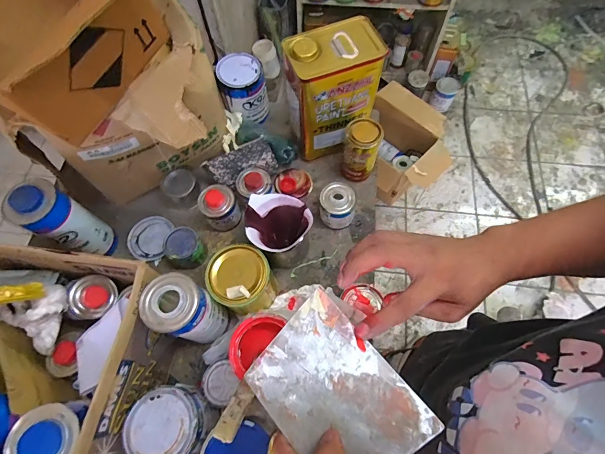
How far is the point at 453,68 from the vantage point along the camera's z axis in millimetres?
1780

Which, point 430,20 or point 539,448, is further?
point 430,20

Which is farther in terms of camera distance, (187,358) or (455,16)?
(455,16)

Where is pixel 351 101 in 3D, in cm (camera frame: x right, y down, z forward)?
(9.5, -24.3, 66.6)

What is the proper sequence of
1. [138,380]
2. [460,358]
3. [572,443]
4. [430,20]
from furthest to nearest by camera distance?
[430,20]
[138,380]
[460,358]
[572,443]

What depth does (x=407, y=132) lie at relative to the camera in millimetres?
1480

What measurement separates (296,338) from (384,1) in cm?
156.1

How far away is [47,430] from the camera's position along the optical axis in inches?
16.13

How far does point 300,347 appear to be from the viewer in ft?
0.945

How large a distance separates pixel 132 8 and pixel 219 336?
0.527 metres

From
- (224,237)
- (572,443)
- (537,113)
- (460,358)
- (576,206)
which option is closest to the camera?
(572,443)

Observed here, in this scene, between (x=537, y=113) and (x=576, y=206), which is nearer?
(x=576, y=206)

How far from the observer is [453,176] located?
1647 millimetres

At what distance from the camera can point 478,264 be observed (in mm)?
304

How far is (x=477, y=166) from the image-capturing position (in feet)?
5.475

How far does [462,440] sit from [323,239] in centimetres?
48.4

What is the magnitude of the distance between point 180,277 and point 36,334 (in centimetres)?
25.5

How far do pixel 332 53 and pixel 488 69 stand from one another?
1782mm

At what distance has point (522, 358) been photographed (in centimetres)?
27.8

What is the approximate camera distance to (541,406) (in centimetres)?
23.7

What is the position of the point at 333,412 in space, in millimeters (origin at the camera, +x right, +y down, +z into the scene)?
(24, 144, 267)

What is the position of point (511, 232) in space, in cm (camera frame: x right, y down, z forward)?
(20.8, 0.5, 34.0)

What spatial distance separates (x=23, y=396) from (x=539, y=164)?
2026 mm
